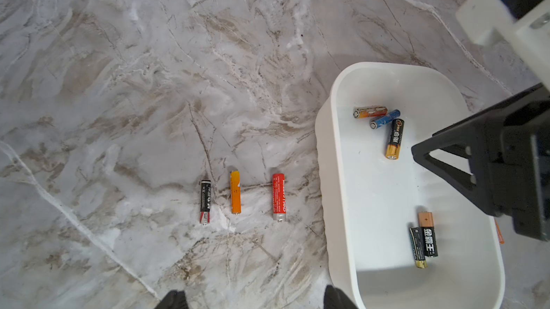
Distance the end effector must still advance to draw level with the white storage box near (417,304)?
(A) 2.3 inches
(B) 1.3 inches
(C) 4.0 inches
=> C
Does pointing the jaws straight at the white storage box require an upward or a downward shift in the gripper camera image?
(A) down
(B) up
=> A
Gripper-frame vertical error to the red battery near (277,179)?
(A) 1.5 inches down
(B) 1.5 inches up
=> A
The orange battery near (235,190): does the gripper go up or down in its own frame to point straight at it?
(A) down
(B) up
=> A
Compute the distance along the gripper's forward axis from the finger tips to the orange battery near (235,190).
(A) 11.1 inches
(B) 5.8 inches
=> B
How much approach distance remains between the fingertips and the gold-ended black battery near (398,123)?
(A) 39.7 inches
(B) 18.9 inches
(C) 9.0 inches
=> C
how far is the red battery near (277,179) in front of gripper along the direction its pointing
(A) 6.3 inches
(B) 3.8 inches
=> A
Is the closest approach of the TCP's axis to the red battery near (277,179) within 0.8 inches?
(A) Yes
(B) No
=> B
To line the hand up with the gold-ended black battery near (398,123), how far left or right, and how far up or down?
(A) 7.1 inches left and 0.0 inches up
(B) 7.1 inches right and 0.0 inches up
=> B
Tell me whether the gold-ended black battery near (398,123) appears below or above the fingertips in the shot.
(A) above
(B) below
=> A
